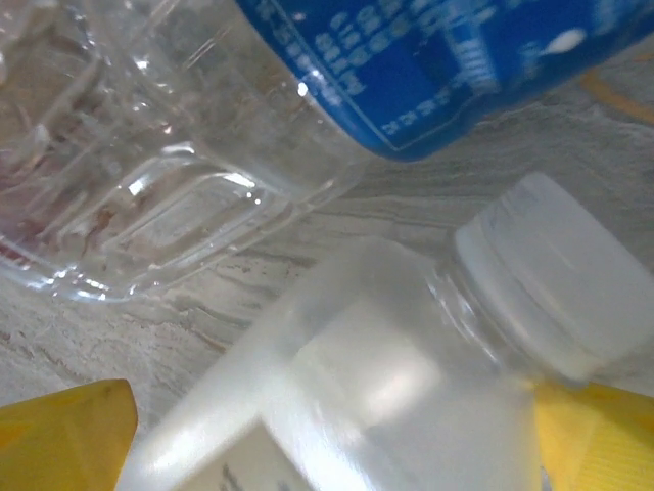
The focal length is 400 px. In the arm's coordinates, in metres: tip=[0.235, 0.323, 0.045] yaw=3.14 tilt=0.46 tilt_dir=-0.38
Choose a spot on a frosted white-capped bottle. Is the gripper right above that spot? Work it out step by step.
Frosted white-capped bottle: pixel (388, 399)
Spot straight below the gripper: (363, 354)
Gap right in the image ≈ 0.007 m
Gap up in the image ≈ -0.012 m
Image right, in the arm's axes = (cos(yaw), sin(yaw)) = (cos(3.14), sin(3.14)) = (-1.000, 0.002)
Image up, in the arm's axes = (-sin(yaw), cos(yaw)) = (-0.002, -1.000)
Move = gap right · image right + gap up · image up = 0.007 · (-1.000, 0.002) + (-0.012) · (-0.002, -1.000) = (-0.007, 0.012) m
New position = tip + move = (0.235, 0.323) + (-0.007, 0.012) = (0.228, 0.335) m
Distance to move = √((-0.007)² + 0.012²) = 0.014 m
Lined up (within 0.02 m)? 0.014 < 0.02, so yes
